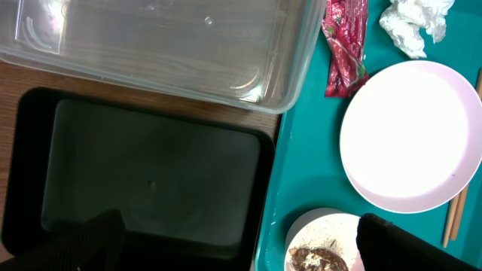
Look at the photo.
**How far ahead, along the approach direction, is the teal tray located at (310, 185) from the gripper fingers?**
About 18.4 cm.

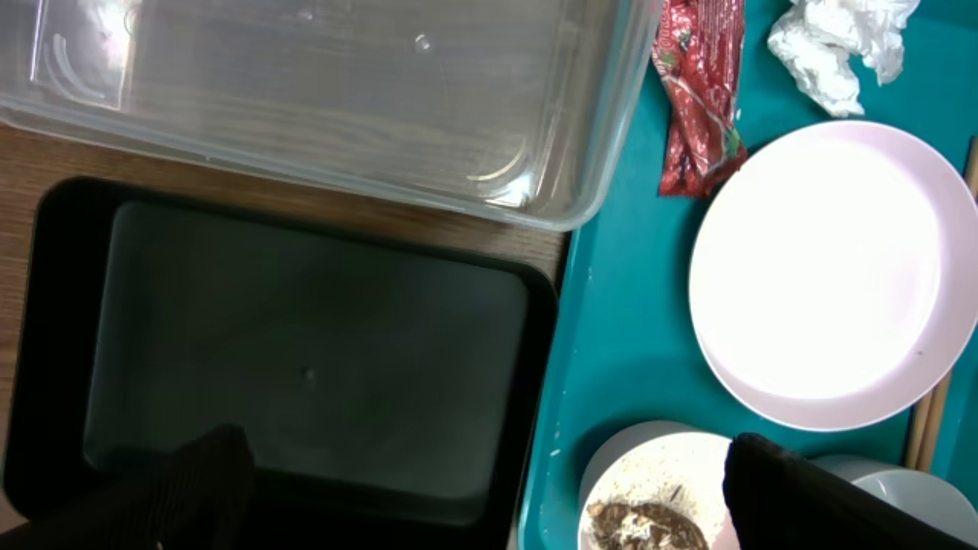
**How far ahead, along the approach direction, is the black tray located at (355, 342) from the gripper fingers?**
About 18.5 cm.

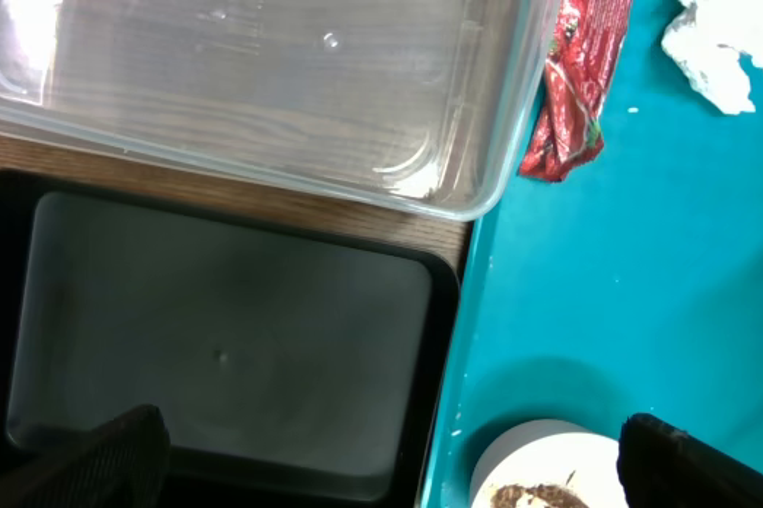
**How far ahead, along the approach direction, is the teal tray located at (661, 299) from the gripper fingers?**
About 20.2 cm.

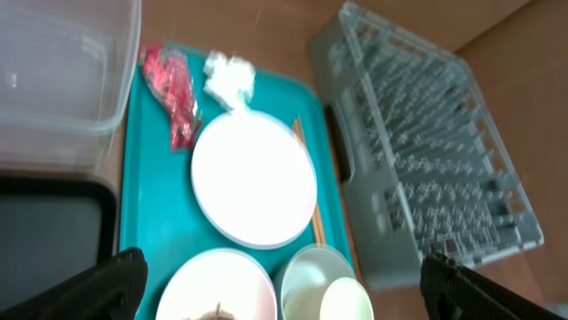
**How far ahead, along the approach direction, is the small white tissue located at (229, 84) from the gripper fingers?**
About 34.1 cm.

